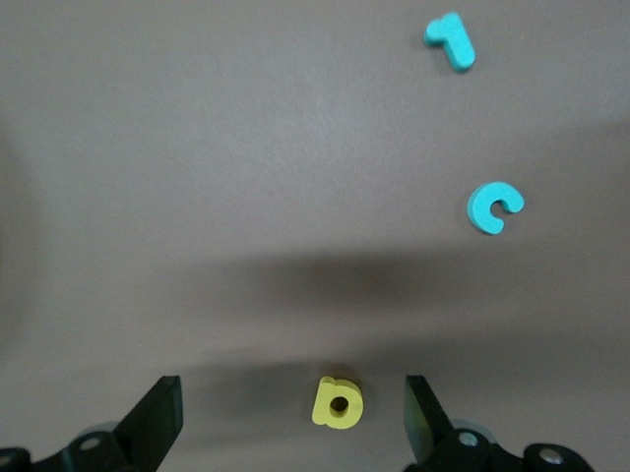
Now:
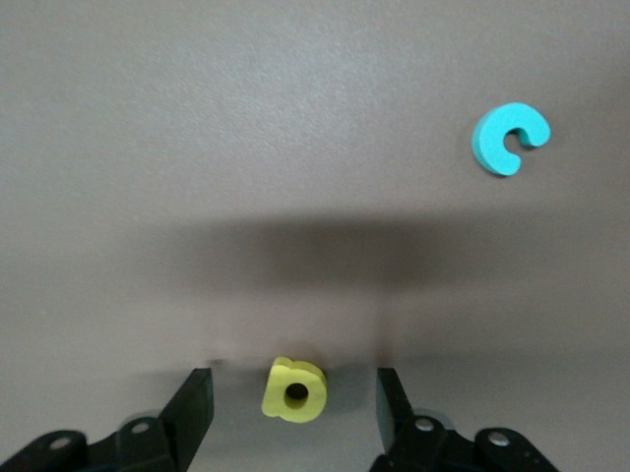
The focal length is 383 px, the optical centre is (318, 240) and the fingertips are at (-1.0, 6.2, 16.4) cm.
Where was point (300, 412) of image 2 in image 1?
[343, 420]
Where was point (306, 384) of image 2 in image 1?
[347, 397]
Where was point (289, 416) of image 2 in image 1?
[334, 424]
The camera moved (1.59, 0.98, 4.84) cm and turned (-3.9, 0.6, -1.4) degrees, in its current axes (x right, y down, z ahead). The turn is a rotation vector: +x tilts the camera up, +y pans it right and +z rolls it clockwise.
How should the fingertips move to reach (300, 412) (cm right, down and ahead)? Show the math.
In image 1: (343, 420)
Lens distortion: small
With the camera's turn undone = (343, 420) rotated by (3.9, -0.6, 1.4) degrees = (334, 390)
Disparity in x = 334 − 300 = 34 px
Pixels from centre = 334 − 318 = 16 px
Depth = (focal length × move right − pixels from centre × move ahead) ÷ disparity = (383 × 1.59 − 16 × 4.84) ÷ 34 = (608.97 − 77.44) ÷ 34 = 531.53 ÷ 34 = 15.6 cm
Right of the camera = (x − centre x) × depth ÷ focal length = (300 − 318) × 15.6 ÷ 383 = -0.7 cm
Down from the camera = (y − centre y) × depth ÷ focal length = (412 − 240) × 15.6 ÷ 383 = 7.0 cm
From the fingertips = (right, down, depth) − fingertips = (-0.7, 7.0, 15.6) − (-1.0, 6.2, 16.4) = (0.3, 0.8, -0.8) cm
Between the fingers? yes
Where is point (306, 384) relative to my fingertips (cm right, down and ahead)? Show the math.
In image 1: (347, 397)
Lens distortion: small
With the camera's turn undone = (347, 397) rotated by (3.9, -0.6, 1.4) degrees = (339, 368)
Disparity in x = 339 − 306 = 33 px
Pixels from centre = 339 − 318 = 21 px
Depth = (focal length × move right − pixels from centre × move ahead) ÷ disparity = (383 × 1.59 − 21 × 4.84) ÷ 33 = (608.97 − 101.64) ÷ 33 = 507.33 ÷ 33 = 15.4 cm
Right of the camera = (x − centre x) × depth ÷ focal length = (306 − 318) × 15.4 ÷ 383 = -0.5 cm
Down from the camera = (y − centre y) × depth ÷ focal length = (384 − 240) × 15.4 ÷ 383 = 5.8 cm
From the fingertips = (right, down, depth) − fingertips = (-0.5, 5.8, 15.4) − (-1.0, 6.2, 16.4) = (0.5, -0.4, -1.0) cm
Between the fingers? yes
